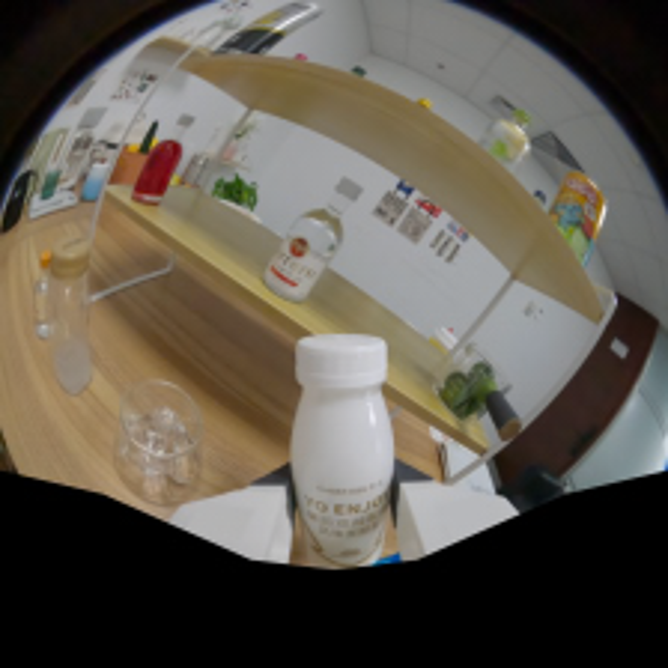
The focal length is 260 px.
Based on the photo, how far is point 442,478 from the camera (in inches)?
15.24

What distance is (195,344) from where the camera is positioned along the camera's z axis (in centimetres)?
31.5

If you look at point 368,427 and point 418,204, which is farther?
point 418,204

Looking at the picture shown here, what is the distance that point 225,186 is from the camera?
1143 mm

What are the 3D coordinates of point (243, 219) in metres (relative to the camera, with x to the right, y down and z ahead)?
(-0.123, -0.158, 0.313)

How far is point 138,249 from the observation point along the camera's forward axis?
380mm

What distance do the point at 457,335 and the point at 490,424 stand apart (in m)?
1.209

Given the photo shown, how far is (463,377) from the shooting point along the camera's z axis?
0.649 ft

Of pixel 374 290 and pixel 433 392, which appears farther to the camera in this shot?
pixel 374 290

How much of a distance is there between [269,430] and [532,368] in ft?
8.748

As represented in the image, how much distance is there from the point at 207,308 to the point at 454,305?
194.5cm

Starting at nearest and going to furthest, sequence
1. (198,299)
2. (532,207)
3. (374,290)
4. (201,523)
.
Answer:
1. (201,523)
2. (532,207)
3. (198,299)
4. (374,290)

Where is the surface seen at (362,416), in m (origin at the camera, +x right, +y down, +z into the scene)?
(0.010, 0.029, 0.091)

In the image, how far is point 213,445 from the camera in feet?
0.735

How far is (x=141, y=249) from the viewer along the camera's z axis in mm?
387

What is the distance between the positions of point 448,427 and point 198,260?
23.4cm

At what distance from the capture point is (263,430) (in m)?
0.278

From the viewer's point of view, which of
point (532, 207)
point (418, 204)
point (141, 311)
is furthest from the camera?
point (418, 204)

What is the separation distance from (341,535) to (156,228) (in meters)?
0.242

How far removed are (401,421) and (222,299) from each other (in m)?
0.400

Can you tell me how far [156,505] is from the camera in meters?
0.137

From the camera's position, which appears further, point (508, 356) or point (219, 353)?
point (508, 356)

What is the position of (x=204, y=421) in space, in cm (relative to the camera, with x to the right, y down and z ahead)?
(-13.6, 9.1, 23.9)
